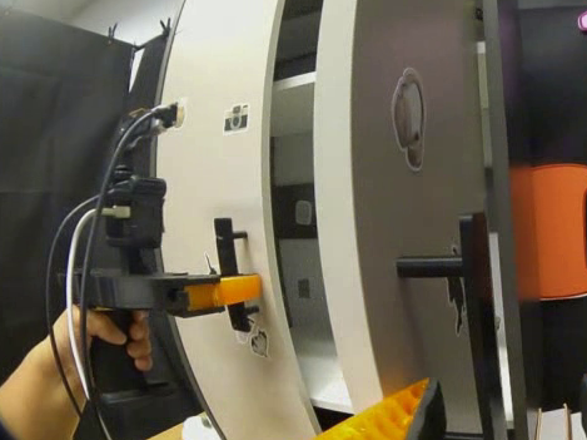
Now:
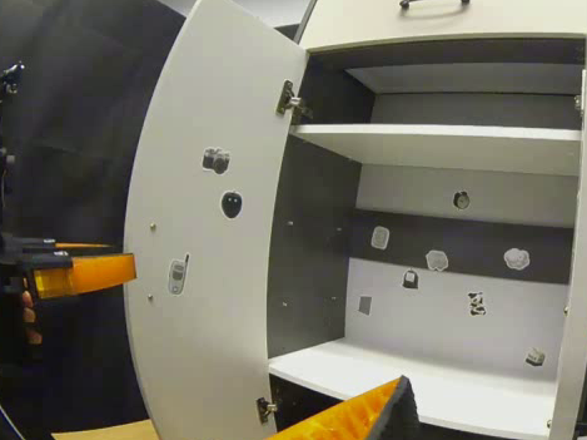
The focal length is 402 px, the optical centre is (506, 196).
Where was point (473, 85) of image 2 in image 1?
hidden
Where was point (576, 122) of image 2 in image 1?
[485, 49]
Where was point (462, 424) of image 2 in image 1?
hidden
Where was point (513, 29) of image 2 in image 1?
out of view
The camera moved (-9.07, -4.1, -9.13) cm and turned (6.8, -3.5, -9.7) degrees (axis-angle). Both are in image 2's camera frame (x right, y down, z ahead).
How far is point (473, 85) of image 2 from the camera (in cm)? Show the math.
In image 1: hidden, so can't triangulate
Depth: about 76.5 cm
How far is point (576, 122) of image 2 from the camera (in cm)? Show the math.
In image 1: (485, 49)
Lens distortion: too large to triangulate
Depth: about 76.9 cm
